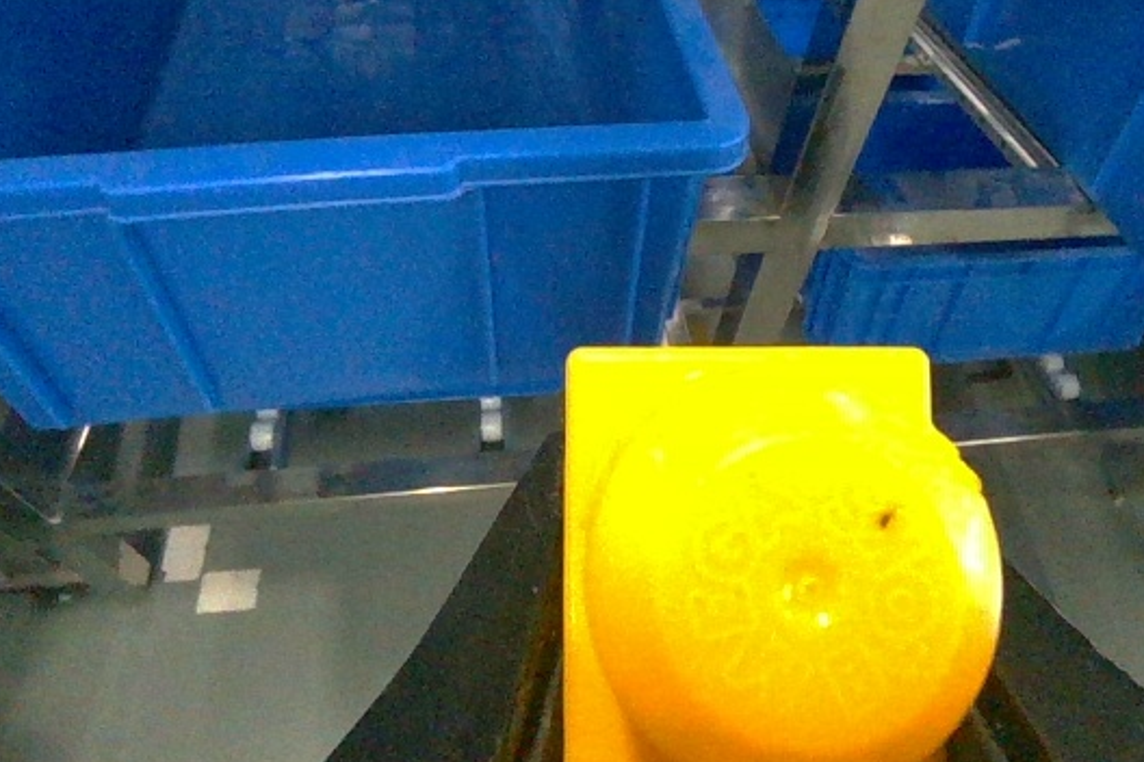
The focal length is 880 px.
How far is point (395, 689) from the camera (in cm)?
6.4
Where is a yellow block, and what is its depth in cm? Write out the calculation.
Pixel: (774, 566)
Edge pixels: (564, 559), (999, 559)
Apparent size = 999 - 564 = 435 px
Actual size ≈ 3.3 cm
Depth = focal length * actual size / apparent size = 880 * 3.3 / 435 = 6.7 cm
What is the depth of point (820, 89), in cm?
50.1
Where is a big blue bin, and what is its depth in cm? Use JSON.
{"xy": [354, 167], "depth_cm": 31.2}
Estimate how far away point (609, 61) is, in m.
0.543
